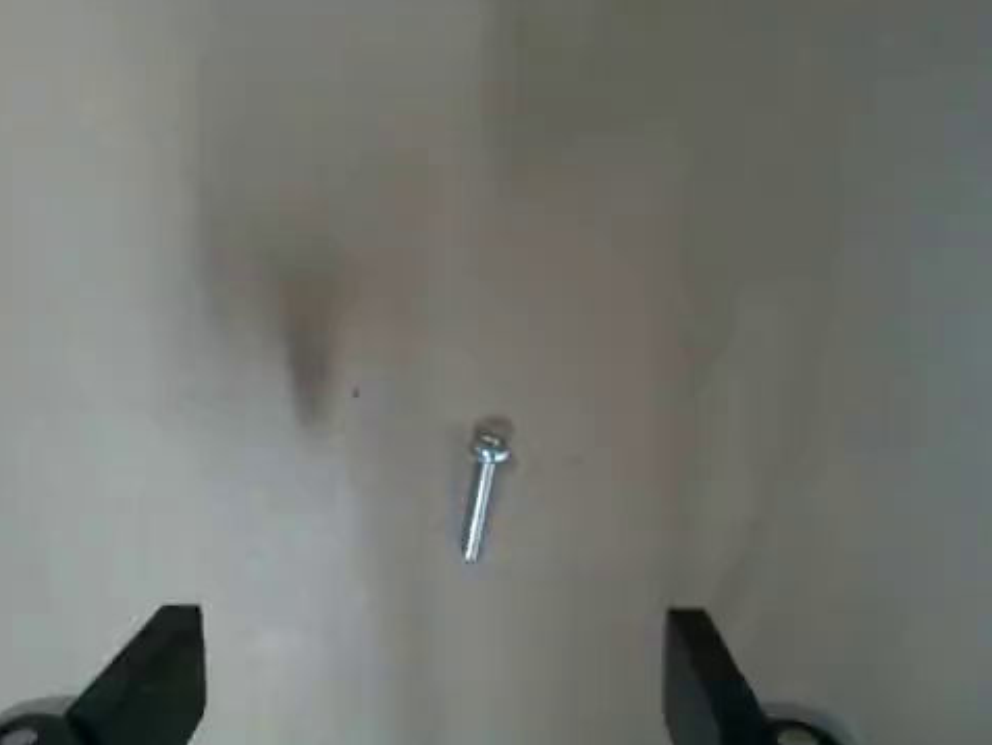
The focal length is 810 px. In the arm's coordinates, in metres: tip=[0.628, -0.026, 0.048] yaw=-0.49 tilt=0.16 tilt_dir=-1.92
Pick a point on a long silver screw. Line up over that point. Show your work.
Long silver screw: pixel (489, 446)
Spot straight below the gripper: (447, 510)
Error right in the image ≈ 0.010 m
Error up in the image ≈ 0.018 m
Image right, in the arm's axes = (cos(yaw), sin(yaw)) = (cos(-0.49), sin(-0.49)) = (0.882, -0.471)
Image up, in the arm's axes = (-sin(yaw), cos(yaw)) = (0.471, 0.882)
Move = error right * image right + error up * image up = 0.010 * (0.882, -0.471) + 0.018 * (0.471, 0.882) = (0.017, 0.011) m
Goal = tip + move = (0.628, -0.026) + (0.017, 0.011) = (0.645, -0.015) m
Distance to move = sqrt(0.017^2 + 0.011^2) = 0.02025 m
Lined up before moving (within 0.02 m)? 0.02025 >= 0.02, so no
